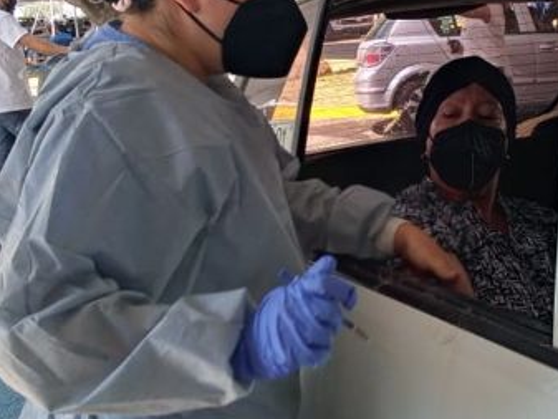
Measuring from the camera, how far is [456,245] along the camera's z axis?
201 centimetres

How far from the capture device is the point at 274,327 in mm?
1209

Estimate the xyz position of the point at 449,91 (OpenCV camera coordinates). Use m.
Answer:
(0.44, -0.31, 2.29)

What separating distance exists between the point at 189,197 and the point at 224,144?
0.33ft

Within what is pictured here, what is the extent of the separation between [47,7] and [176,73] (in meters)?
46.5

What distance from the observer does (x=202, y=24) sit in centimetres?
153

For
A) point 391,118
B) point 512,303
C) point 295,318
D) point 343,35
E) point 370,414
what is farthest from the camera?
point 391,118

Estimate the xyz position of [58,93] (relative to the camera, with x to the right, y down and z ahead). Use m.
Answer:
(-0.33, -0.18, 1.42)

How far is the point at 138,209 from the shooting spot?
132cm

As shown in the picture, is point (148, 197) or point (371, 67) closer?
point (148, 197)

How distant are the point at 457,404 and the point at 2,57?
6.84 meters

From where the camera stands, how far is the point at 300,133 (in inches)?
90.7

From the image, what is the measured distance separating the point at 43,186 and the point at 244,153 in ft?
0.98

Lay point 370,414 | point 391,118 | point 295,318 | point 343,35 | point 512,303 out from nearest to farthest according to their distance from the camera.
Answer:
point 295,318 → point 370,414 → point 512,303 → point 343,35 → point 391,118

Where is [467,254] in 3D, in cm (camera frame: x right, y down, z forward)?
(43, 10, 200)

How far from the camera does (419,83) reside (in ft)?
8.70

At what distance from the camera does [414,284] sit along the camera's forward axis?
1.67 m

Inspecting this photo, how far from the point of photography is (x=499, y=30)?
8.70 ft

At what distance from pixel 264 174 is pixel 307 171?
0.93 metres

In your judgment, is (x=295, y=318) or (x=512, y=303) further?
(x=512, y=303)

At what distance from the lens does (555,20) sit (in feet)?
8.38

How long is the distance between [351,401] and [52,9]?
41.8 metres

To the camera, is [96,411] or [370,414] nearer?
[96,411]
